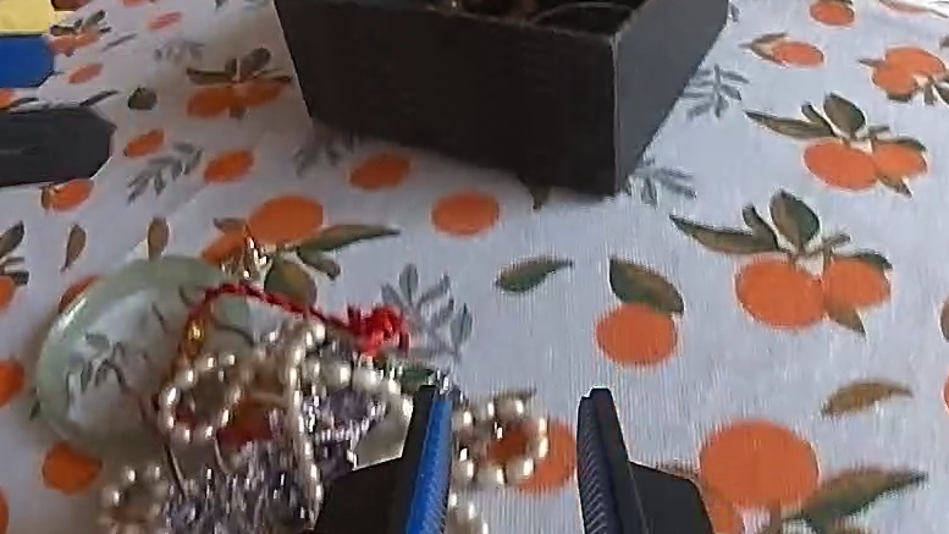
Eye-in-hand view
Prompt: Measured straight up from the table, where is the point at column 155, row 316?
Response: It's 0.0 cm up.

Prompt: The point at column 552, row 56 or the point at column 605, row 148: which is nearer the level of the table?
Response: The point at column 605, row 148 is lower.

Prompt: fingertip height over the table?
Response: The drop is 3.9 cm.

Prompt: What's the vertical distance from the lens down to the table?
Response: It's 15.3 cm up.

